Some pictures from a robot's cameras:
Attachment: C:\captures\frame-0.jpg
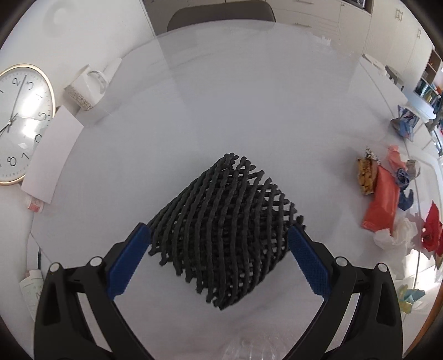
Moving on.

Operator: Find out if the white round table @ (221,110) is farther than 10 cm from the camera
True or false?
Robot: true
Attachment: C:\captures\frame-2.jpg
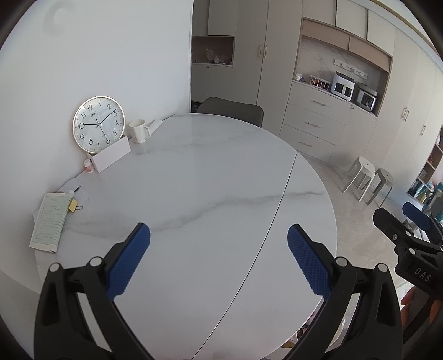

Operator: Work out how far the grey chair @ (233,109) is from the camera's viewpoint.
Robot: The depth is 107 cm.
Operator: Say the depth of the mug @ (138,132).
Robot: It's 73 cm away.
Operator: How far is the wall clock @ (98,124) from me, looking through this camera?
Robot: Depth: 57 cm.
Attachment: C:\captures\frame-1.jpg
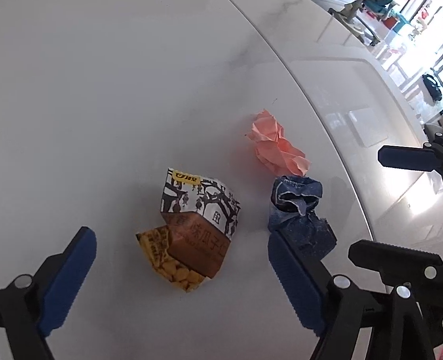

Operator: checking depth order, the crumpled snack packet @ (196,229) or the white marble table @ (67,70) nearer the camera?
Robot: Should be the crumpled snack packet.
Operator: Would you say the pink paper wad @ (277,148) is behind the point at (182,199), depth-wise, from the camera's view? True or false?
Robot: true
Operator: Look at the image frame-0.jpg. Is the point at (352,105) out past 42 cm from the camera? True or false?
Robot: false
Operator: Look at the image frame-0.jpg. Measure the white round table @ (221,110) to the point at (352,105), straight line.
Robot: About 23 cm, straight-line.
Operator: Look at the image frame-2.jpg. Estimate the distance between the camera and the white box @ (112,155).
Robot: It's about 62 cm away.
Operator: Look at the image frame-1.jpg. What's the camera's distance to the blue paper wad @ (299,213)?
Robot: 13 cm or so.
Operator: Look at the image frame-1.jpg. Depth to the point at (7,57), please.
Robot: Estimated at 14 cm.
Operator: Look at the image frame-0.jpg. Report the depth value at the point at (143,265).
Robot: It's about 16 cm away.
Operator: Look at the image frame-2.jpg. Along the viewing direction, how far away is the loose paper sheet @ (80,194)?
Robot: Maybe 50 cm.
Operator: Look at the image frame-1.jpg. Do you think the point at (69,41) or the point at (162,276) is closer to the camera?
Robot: The point at (162,276) is the nearer one.
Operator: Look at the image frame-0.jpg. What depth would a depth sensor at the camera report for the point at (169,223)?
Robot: Roughly 14 cm.
